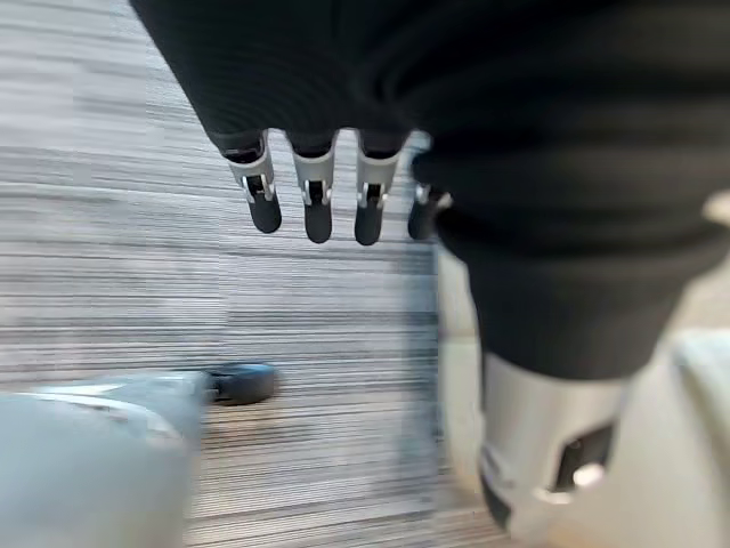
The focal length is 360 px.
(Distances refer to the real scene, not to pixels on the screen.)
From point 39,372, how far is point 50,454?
1.529 feet

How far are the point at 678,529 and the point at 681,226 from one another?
38.6 cm

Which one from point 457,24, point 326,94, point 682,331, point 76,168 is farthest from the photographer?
point 76,168

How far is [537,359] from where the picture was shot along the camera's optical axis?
6.1cm

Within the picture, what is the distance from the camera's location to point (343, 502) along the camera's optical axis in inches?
23.28

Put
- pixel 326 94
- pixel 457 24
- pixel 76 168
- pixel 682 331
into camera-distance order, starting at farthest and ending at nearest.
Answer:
pixel 76 168, pixel 682 331, pixel 326 94, pixel 457 24

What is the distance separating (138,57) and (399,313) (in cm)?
61.0

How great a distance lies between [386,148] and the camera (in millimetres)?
131

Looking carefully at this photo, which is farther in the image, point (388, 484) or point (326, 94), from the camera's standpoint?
point (388, 484)

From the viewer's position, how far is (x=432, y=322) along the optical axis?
673 mm

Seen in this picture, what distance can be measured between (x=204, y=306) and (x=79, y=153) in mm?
300

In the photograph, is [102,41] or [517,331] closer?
[517,331]

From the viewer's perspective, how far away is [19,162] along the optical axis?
20.78 inches

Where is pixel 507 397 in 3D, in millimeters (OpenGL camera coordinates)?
(26, -20, -69)

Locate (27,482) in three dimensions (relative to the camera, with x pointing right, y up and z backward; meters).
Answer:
(-0.148, -0.080, -0.152)

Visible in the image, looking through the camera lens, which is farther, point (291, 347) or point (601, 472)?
point (291, 347)

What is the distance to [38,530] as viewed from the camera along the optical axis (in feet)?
0.470

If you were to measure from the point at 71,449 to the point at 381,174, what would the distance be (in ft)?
0.664

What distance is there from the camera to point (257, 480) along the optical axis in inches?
22.09

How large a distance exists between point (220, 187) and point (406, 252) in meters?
0.345

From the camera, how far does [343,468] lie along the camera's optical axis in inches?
23.53

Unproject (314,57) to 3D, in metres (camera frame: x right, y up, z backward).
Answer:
(-0.010, 0.042, -0.063)

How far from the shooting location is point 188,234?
584mm
